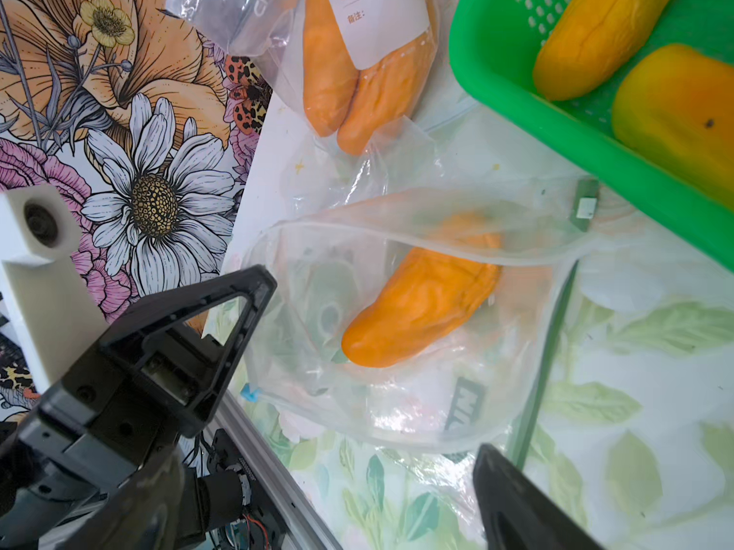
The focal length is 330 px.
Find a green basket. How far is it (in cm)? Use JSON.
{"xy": [491, 58], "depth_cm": 23.0}
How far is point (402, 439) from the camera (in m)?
0.312
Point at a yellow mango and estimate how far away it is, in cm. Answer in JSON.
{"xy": [608, 22], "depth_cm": 20.7}
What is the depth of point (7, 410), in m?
0.532
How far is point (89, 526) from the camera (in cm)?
6.6
